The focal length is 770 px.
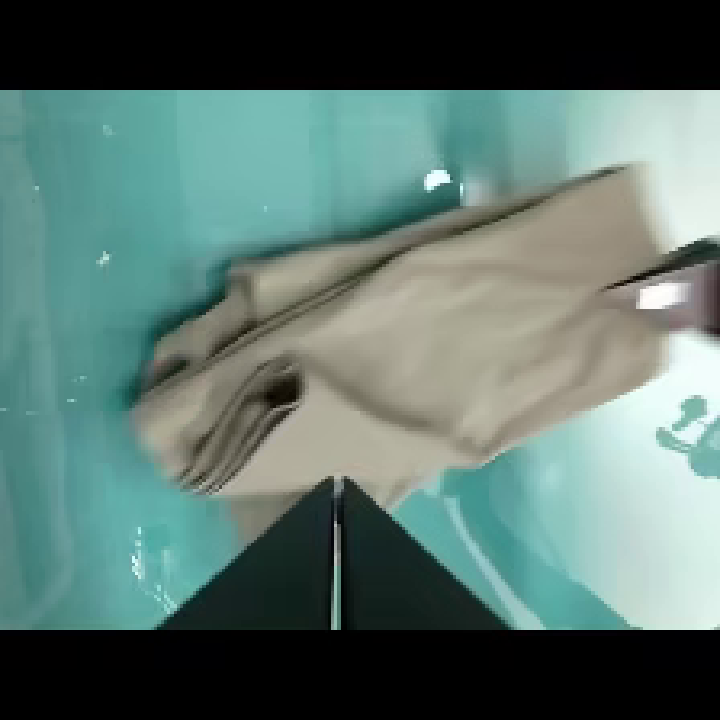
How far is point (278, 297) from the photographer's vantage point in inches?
16.13

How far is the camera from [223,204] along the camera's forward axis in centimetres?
41.5

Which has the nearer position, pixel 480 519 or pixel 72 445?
pixel 72 445

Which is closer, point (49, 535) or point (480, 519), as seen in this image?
point (49, 535)

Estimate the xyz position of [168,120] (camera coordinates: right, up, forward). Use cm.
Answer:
(-8.5, 12.8, 39.2)

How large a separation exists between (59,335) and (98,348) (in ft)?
0.067

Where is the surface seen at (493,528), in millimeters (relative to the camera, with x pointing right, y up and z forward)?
(115, -114, 562)

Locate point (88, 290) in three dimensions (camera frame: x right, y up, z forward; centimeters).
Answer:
(-12.5, 4.1, 38.9)

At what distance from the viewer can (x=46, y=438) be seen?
39.2 cm

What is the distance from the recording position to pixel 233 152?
41.1 cm

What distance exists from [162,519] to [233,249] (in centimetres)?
15.6

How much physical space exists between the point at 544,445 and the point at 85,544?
0.332 meters

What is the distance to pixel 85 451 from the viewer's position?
404 mm

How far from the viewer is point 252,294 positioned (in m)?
0.406

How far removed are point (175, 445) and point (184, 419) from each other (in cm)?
1.5

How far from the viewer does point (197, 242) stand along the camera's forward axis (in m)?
0.413

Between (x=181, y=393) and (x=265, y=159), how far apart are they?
13.6 cm

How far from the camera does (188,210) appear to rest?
1.335ft

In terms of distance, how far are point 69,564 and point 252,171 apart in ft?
0.760

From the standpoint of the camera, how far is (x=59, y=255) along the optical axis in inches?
14.93
